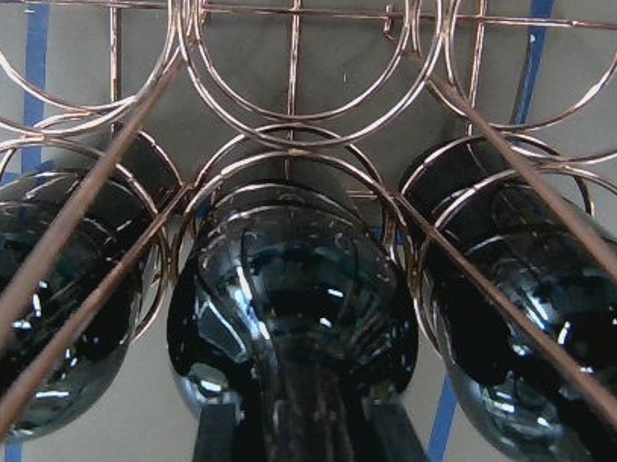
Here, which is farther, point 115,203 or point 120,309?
point 115,203

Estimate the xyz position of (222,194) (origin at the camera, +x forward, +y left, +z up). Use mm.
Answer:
(289, 36, 15)

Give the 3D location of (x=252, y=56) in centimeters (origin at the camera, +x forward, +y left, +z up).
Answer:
(33.7, 2.7, 8.5)

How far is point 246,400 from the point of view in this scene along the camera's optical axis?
0.16 m

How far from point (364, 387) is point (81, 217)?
100 millimetres

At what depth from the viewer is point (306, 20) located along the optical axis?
33.2cm

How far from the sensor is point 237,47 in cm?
33.5

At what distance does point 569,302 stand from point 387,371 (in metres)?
0.06

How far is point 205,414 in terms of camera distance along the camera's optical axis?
156mm

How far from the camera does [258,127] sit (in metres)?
0.34

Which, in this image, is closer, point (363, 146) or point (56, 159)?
point (56, 159)

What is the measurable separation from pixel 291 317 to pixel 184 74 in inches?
7.70

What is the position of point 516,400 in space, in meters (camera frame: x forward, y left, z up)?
(0.210, -0.059, -0.048)

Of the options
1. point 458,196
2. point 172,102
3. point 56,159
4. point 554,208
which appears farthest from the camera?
point 172,102

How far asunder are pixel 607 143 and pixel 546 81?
45 millimetres

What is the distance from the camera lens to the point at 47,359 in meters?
0.18

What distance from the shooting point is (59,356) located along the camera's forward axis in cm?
18.6

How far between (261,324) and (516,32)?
0.749 feet

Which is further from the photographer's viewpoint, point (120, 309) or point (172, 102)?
point (172, 102)

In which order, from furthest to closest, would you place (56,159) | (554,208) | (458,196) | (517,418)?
(56,159) → (458,196) → (554,208) → (517,418)

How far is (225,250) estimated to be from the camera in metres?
0.20

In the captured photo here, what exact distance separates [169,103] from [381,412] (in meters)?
0.23

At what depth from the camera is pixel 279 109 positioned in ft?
1.13
